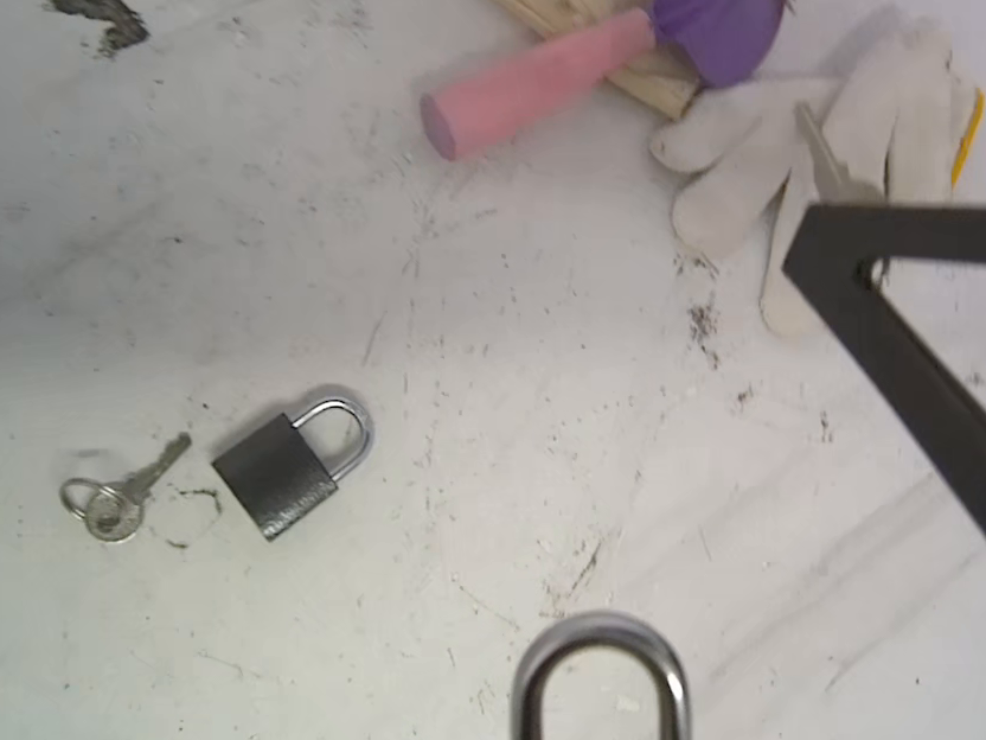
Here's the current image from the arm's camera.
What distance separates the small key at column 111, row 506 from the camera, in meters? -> 0.261 m
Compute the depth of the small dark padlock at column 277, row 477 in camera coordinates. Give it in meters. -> 0.271 m
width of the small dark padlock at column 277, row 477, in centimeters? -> 3.1 cm
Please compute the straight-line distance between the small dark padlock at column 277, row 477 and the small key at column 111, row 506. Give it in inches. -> 2.0 in
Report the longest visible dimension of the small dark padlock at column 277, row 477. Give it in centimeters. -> 5.1 cm
